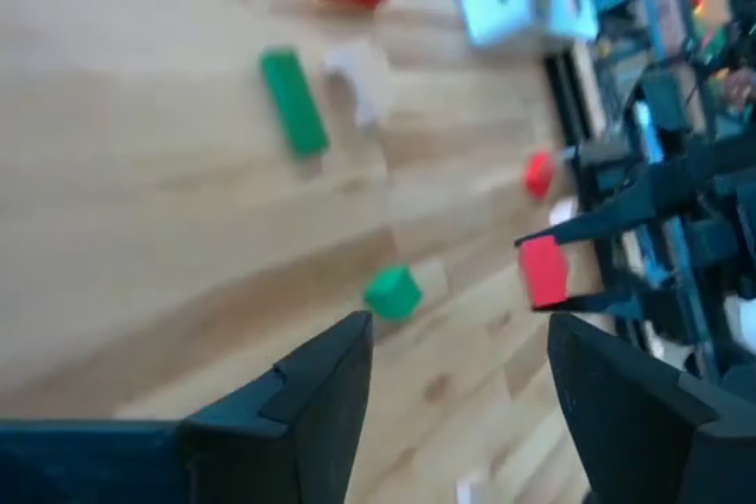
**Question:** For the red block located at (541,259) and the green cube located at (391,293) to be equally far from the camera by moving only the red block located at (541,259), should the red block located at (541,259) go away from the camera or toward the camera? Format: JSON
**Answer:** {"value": "away from the camera"}

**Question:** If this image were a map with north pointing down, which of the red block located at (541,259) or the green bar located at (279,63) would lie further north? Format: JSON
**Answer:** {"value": "the red block"}

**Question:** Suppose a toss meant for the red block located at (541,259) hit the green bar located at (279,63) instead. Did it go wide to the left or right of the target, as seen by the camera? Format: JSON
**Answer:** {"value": "left"}

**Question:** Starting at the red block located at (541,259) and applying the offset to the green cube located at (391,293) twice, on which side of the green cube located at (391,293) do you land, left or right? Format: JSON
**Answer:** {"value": "left"}

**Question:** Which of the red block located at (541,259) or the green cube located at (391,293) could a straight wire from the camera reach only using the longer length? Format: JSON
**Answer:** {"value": "the green cube"}

